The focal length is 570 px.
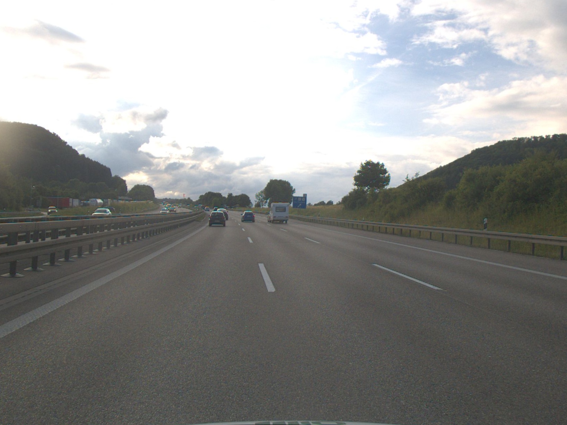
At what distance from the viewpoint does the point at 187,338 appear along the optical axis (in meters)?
6.81

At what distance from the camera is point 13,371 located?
5.35 metres

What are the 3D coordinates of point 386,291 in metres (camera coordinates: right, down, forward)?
(2.00, 1.47, 11.20)

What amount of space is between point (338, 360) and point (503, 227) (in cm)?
2736

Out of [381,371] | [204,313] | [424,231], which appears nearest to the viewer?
[381,371]

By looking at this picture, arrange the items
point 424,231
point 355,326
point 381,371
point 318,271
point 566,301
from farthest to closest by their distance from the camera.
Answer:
point 424,231, point 318,271, point 566,301, point 355,326, point 381,371

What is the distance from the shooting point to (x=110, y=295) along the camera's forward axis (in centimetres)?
1029

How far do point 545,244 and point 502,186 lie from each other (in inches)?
517

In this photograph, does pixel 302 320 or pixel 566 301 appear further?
pixel 566 301

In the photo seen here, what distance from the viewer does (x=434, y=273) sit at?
14.6 metres

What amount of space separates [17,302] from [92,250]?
10111 mm

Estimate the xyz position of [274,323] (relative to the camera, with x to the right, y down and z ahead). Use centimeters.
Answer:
(-12, 143, 775)

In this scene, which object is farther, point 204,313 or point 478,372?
point 204,313

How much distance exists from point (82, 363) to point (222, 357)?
55.3 inches

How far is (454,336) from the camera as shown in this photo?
718 cm

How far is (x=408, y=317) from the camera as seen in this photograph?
838 centimetres

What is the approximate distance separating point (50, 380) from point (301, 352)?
255 cm

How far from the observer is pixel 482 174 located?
148 feet

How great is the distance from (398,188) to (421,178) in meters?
6.33

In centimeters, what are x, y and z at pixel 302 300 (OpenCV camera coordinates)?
(32, 145, 989)

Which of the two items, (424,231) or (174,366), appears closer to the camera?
(174,366)

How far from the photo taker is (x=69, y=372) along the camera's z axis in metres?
5.34

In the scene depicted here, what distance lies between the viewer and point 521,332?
742 cm
